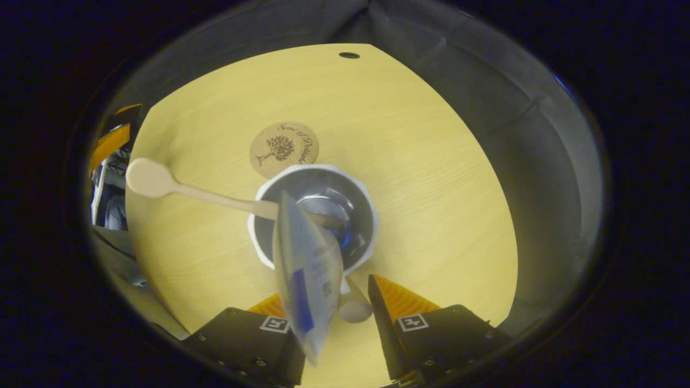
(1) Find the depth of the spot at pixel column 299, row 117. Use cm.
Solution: Its depth is about 25.0 cm.
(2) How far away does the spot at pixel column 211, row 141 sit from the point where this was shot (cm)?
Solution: Roughly 21.6 cm from the viewpoint.
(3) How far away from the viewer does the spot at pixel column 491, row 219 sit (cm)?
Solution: I'd estimate 25.3 cm.
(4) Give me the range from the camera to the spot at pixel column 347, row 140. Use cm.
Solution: 25.0 cm, roughly.
